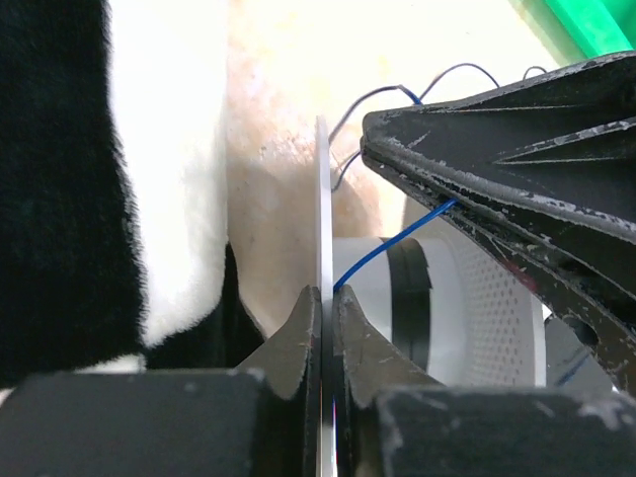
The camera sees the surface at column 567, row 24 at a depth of 360 millimeters.
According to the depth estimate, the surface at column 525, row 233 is 106 millimeters from the camera.
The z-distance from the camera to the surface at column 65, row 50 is 117 millimeters.
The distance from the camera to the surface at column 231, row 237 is 305 millimeters.
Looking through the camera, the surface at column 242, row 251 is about 308 millimeters away.
